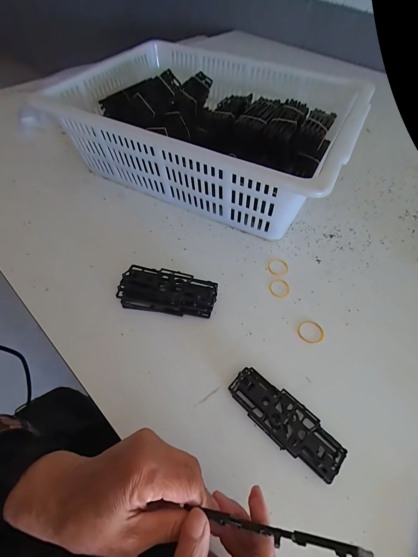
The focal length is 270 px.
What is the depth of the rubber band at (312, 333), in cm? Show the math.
Endpoints: (297, 332), (324, 332)
Real size ≈ 3.5 cm
Apparent size = 324 − 297 = 27 px
Depth = focal length × real size ÷ apparent size = 270 × 3.5 ÷ 27 = 35.0 cm
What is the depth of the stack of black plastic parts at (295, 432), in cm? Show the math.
Endpoints: (236, 378), (340, 469)
Real size ≈ 14.8 cm
Apparent size = √((340 − 236)² + (469 − 378)²) = 138 px
Depth = focal length × real size ÷ apparent size = 270 × 14.8 ÷ 138 = 29.0 cm
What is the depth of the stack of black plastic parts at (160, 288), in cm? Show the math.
Endpoints: (118, 285), (216, 300)
Real size ≈ 13.5 cm
Apparent size = √((216 − 118)² + (300 − 285)²) = 99 px
Depth = focal length × real size ÷ apparent size = 270 × 13.5 ÷ 99 = 36.8 cm
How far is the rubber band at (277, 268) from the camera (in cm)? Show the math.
Endpoints: (266, 267), (288, 267)
Real size ≈ 3.4 cm
Apparent size = 288 − 266 = 22 px
Depth = focal length × real size ÷ apparent size = 270 × 3.4 ÷ 22 = 41.7 cm
